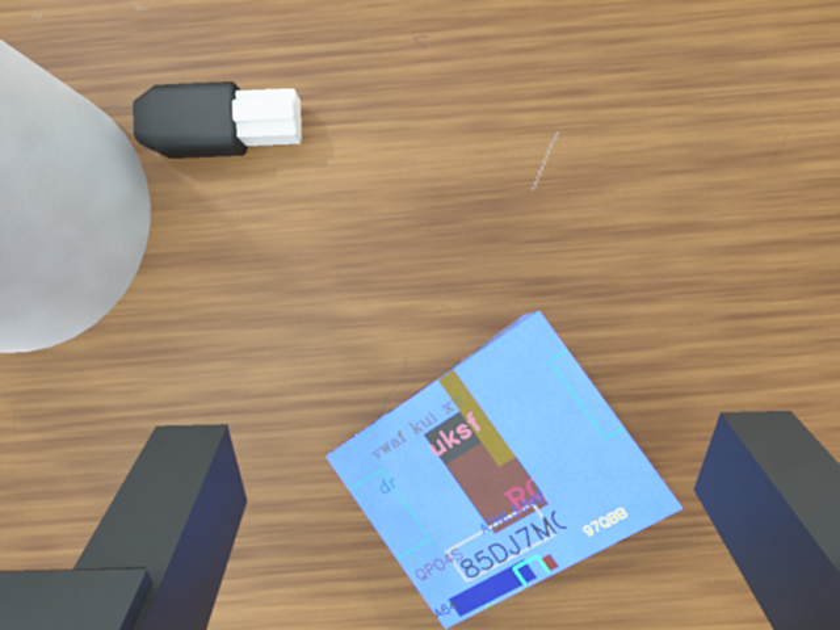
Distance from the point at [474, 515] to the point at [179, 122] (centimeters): 12.2
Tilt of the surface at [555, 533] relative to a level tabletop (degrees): 17
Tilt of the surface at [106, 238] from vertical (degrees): 0
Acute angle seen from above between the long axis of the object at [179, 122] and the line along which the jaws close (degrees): 1
